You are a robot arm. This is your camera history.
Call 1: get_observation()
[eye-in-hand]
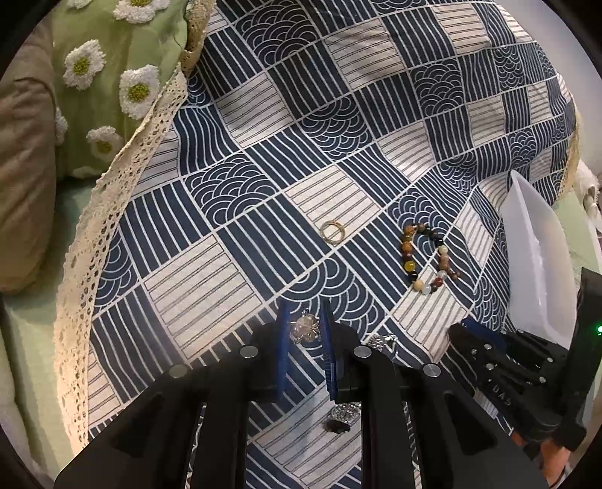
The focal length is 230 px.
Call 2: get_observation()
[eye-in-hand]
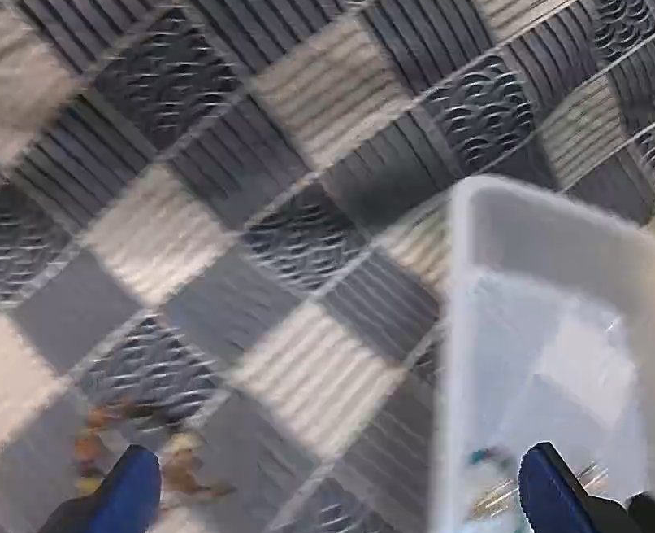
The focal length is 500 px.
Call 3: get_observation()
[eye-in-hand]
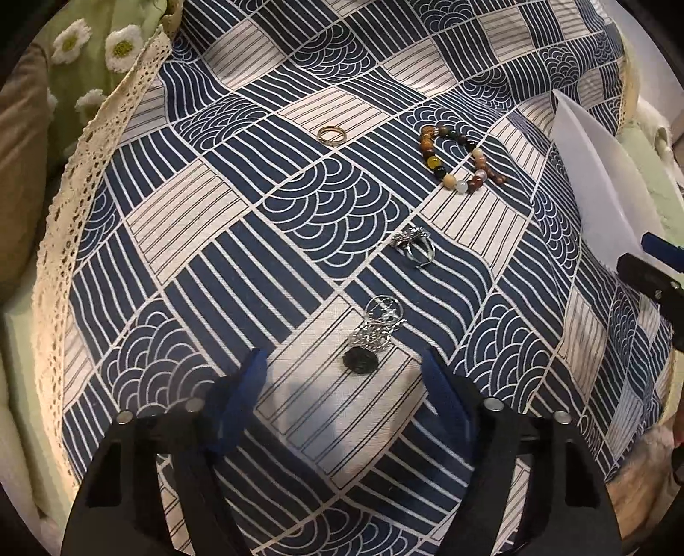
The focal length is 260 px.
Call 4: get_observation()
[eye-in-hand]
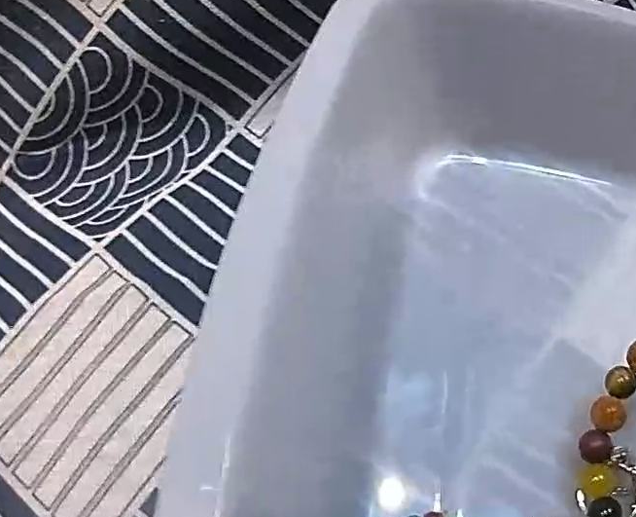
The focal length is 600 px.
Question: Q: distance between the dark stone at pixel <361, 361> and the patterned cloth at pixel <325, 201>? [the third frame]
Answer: 9.7cm

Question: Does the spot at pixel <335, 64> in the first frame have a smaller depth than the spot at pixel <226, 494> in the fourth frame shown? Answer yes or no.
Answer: no

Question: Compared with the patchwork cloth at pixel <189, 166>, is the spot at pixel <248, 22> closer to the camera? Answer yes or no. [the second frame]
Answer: yes

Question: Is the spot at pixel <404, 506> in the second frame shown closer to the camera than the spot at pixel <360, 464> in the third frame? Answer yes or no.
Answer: no

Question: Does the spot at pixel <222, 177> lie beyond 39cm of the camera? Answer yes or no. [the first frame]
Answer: no

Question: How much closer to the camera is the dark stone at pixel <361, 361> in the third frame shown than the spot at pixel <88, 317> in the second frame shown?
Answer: 17.0cm

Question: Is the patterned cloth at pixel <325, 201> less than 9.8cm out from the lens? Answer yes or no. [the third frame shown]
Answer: no

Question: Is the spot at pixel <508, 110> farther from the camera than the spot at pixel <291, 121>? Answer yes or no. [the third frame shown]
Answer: yes

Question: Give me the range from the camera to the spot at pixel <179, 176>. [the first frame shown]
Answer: 19.9cm

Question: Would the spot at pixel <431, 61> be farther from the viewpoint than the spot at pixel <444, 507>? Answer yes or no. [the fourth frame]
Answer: yes

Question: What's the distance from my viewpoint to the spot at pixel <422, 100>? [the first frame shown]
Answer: 21.5cm

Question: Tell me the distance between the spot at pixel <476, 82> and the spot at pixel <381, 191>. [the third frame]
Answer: 25.3cm

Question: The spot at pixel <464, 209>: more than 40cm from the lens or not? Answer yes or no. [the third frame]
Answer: no

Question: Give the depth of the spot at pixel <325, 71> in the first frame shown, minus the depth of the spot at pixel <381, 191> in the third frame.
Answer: 3.1cm

